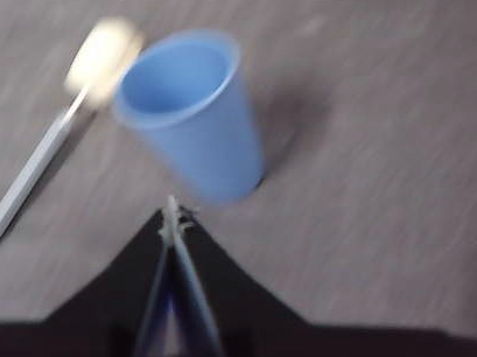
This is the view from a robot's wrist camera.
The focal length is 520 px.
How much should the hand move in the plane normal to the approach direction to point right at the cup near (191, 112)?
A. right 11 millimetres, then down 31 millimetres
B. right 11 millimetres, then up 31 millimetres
A.
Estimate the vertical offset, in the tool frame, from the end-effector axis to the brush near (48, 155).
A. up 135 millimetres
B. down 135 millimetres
B.
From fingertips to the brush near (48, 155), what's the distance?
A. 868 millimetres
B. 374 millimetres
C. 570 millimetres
B.
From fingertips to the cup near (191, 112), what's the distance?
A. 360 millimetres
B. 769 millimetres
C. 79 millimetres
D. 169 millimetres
D.
